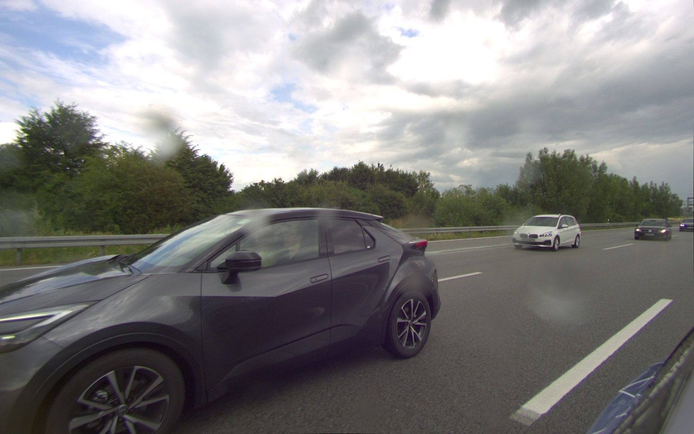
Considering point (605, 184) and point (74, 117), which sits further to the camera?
point (605, 184)

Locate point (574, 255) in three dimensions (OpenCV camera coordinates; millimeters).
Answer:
(8698, 1548, 13465)

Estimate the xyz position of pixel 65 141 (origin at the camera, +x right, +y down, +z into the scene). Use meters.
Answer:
(-20.74, -5.13, 26.94)

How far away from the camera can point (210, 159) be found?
3082cm

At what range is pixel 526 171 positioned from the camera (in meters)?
46.1

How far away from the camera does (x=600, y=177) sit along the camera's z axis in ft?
171

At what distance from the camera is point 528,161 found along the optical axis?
4726 centimetres

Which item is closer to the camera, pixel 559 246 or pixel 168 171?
pixel 559 246

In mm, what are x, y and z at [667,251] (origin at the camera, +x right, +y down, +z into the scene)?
(13626, 1570, 15065)

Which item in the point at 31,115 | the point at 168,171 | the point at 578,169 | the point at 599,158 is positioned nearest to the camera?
the point at 168,171

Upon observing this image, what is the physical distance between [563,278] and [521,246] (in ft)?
30.1

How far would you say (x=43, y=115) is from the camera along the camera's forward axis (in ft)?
91.1

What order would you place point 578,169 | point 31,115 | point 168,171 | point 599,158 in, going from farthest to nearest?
point 599,158 > point 578,169 > point 31,115 > point 168,171

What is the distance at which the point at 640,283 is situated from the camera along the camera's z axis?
7877mm

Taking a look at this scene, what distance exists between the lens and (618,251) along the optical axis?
49.7ft

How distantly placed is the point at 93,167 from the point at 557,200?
46752 mm

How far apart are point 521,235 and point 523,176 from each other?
3403 cm

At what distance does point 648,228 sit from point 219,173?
108 ft

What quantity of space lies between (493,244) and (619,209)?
6332 cm

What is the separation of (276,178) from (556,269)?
23.0 meters

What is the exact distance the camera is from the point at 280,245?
4.50 meters

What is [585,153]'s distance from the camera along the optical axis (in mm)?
45551

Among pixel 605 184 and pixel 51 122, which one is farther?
pixel 605 184
